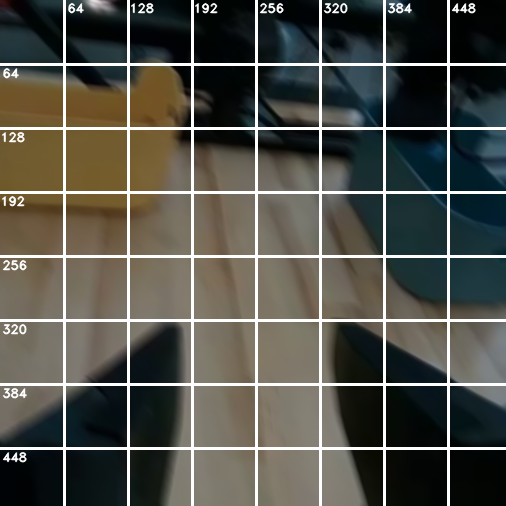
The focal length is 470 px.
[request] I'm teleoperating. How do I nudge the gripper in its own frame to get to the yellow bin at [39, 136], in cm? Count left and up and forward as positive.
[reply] (16.8, 0.9, 36.4)
